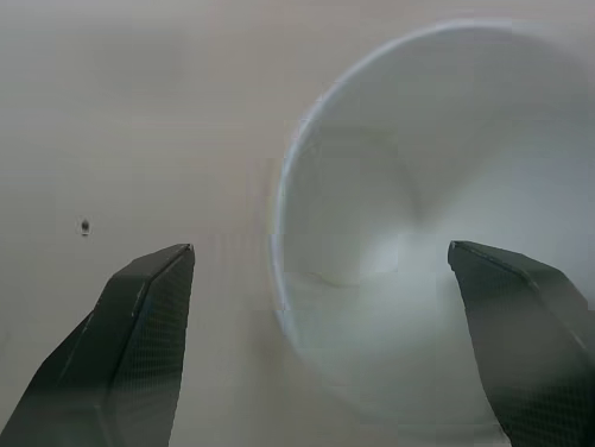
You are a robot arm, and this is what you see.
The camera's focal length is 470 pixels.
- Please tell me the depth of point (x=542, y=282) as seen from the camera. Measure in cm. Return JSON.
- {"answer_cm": 8}
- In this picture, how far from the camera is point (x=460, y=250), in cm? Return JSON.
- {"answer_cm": 10}
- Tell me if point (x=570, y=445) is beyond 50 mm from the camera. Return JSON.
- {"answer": true}
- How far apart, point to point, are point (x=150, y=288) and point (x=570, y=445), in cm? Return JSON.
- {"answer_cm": 6}
